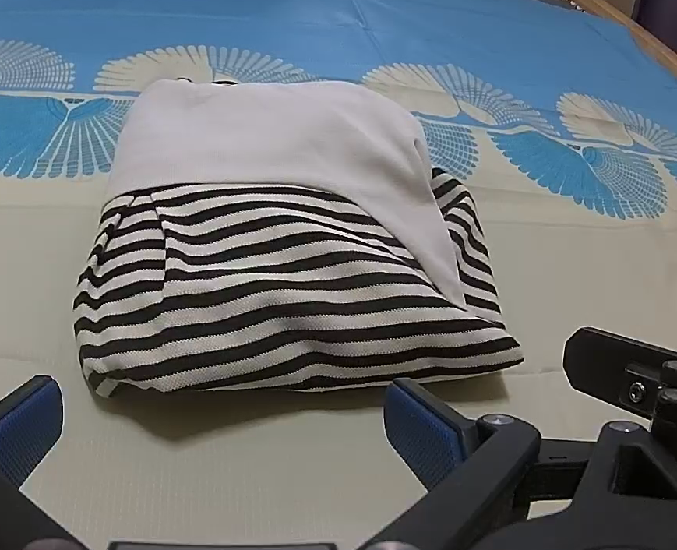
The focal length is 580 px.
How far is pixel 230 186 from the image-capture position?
35.9 cm

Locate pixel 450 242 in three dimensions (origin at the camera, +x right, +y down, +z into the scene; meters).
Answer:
(0.080, -0.022, 0.406)

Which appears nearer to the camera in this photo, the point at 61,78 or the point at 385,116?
the point at 385,116

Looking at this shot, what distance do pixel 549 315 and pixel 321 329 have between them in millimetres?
228

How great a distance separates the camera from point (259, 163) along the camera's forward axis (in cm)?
37.9

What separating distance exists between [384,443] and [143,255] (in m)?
0.178

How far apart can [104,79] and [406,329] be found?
46.9 cm

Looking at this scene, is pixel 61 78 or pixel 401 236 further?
pixel 61 78

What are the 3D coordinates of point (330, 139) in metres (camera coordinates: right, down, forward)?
(-0.004, -0.097, 0.413)

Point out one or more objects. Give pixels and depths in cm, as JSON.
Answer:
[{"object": "small garment", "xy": [283, 240], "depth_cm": 33.9}]

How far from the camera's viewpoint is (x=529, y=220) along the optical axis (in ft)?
1.797

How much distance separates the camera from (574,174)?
639 mm

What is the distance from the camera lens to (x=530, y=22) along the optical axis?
3.491 feet

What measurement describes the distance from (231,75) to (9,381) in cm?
45.2

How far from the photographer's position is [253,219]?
1.126 feet

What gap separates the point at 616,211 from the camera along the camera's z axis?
1.973ft

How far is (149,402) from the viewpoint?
320mm

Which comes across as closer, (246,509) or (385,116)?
(246,509)
